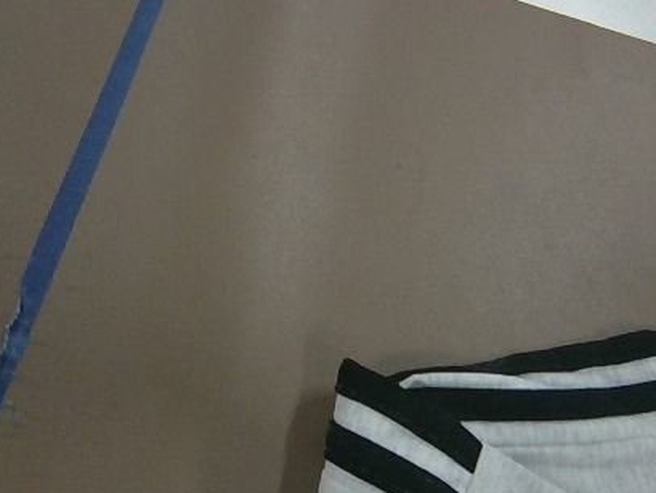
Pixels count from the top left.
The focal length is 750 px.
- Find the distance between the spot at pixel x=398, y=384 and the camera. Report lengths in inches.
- 10.5 inches
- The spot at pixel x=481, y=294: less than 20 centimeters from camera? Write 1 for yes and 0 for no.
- 0
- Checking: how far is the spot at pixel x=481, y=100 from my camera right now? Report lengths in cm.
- 34.2 centimeters
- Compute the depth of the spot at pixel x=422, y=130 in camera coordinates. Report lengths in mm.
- 326 millimeters
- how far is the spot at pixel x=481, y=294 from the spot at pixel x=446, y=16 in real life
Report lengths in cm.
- 14.4 centimeters
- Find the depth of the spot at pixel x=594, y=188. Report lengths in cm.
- 33.3 centimeters
